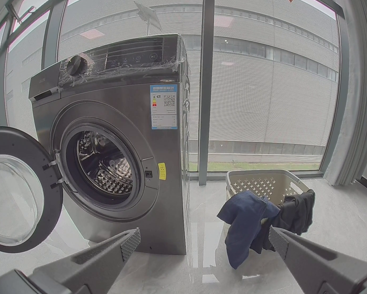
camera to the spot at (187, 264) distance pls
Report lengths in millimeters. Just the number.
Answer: 506
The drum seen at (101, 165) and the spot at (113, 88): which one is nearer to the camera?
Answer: spot at (113, 88)
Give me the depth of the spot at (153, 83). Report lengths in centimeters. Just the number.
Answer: 32
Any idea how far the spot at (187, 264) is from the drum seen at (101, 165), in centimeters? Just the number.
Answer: 65
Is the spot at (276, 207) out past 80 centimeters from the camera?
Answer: no
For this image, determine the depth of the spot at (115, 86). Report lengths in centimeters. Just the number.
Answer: 33
